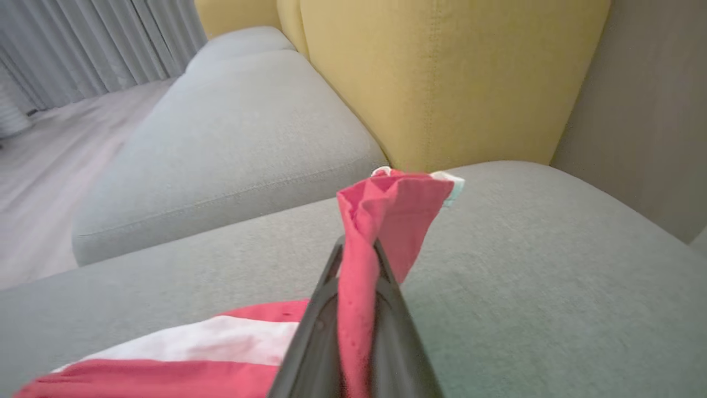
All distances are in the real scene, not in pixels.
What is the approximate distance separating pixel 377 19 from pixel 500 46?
0.196 meters

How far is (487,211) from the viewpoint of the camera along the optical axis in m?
0.276

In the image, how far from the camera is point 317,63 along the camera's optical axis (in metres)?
1.027

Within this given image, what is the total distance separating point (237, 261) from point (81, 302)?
149mm

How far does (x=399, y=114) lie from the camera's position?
17.45 inches

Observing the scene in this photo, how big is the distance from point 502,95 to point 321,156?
0.947 ft

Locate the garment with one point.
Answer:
(386, 204)

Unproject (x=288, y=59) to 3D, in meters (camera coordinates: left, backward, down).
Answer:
(0.244, -1.008, -0.603)

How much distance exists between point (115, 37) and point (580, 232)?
377.7cm

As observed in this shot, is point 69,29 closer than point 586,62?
No

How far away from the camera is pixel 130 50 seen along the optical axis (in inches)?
101.42

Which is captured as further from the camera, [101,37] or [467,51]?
[101,37]

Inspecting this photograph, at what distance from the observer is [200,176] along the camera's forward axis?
1.450 feet

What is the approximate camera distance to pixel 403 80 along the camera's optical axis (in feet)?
1.323

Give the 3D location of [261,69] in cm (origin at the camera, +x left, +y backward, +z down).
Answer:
(30.9, -90.5, -51.0)

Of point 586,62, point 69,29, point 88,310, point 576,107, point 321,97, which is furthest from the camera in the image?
point 69,29

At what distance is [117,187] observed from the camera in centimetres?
44.4

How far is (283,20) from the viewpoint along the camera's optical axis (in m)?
1.776
